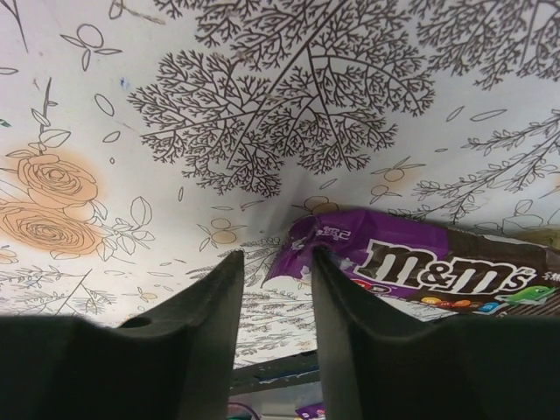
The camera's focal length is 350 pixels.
> Of the two, pixel (539,228) and pixel (263,330), which is closest to the camera? Format: JSON
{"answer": "pixel (539,228)"}
> Of pixel (278,281) and pixel (408,62), which is a longer way from the camera? Format: JSON
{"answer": "pixel (278,281)"}
> Pixel (66,249) is less than 40 cm from camera, true? Format: JSON
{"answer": true}
> Would you say pixel (360,307) lies more than 6.2 cm from where the camera is? Format: JSON
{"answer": true}
> How far is it from pixel (360,307) over to pixel (278,281) in centimeters? Format: JSON
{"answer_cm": 11.0}
> What's the camera's distance to pixel (226,51) in centimeters? Format: JSON
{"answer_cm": 8.3}
> need distance pixel (66,249) to pixel (539,228)
Measure in centimeters. Format: JSON
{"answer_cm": 21.5}
